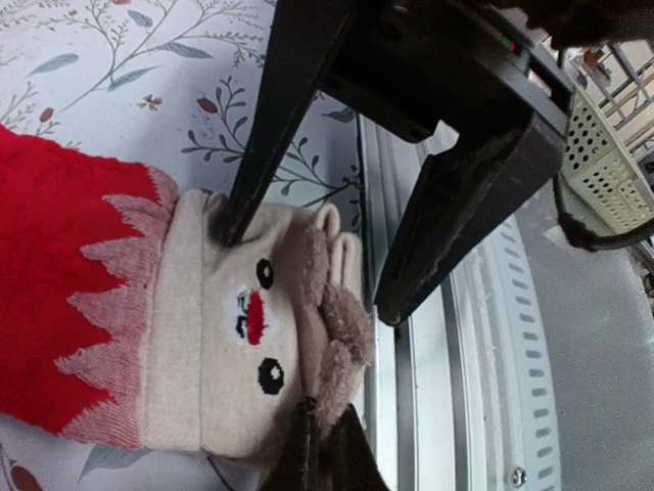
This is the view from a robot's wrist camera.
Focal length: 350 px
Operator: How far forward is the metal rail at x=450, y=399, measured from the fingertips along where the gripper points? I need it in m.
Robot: 0.024 m
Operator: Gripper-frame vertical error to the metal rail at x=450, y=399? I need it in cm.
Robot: down by 2.6 cm
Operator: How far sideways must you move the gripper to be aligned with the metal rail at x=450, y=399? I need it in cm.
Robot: right by 5.1 cm
